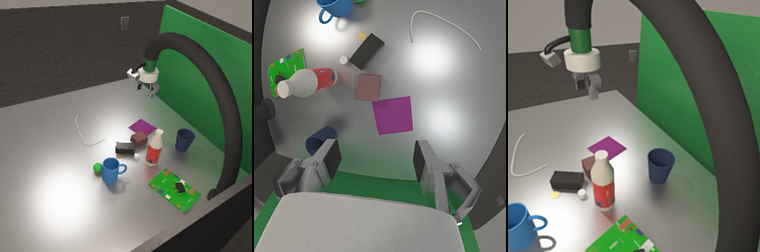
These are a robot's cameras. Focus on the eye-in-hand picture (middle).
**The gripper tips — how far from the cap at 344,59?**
about 28.6 cm

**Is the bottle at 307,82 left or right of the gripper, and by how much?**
left by 13.9 cm

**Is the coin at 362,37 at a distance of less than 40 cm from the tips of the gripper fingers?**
yes

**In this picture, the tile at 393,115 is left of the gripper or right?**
right

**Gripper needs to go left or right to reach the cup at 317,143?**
left

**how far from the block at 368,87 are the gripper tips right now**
about 22.7 cm

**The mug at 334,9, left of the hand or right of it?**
left

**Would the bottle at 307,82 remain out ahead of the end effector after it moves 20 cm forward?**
no

